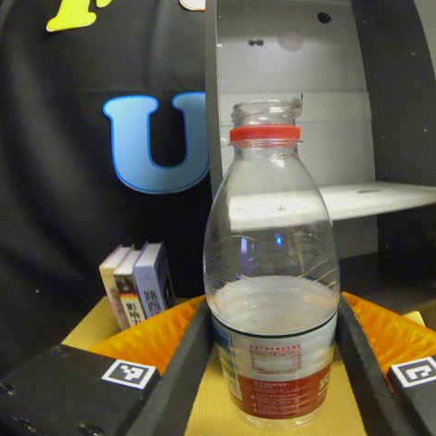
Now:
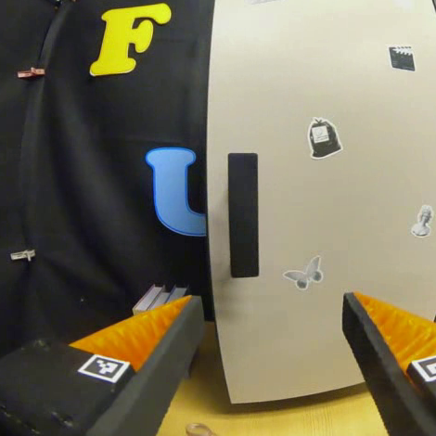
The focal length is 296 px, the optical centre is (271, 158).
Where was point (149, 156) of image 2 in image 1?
[107, 106]
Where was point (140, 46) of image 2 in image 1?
[102, 2]
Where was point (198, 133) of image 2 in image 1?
[161, 80]
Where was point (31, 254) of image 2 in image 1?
out of view
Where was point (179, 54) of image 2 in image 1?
[141, 8]
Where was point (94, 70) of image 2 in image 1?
[51, 26]
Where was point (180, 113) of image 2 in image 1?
[142, 62]
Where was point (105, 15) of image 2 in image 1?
out of view
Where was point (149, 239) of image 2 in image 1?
[106, 201]
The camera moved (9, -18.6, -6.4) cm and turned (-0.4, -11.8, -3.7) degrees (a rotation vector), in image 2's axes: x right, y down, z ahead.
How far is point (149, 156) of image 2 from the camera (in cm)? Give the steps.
Match in image 1: (107, 106)
Lens distortion: too large to triangulate
Depth by eye ≈ 87.5 cm
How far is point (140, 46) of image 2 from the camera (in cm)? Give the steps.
Match in image 1: (102, 2)
Lens distortion: too large to triangulate
Depth by eye ≈ 89.7 cm
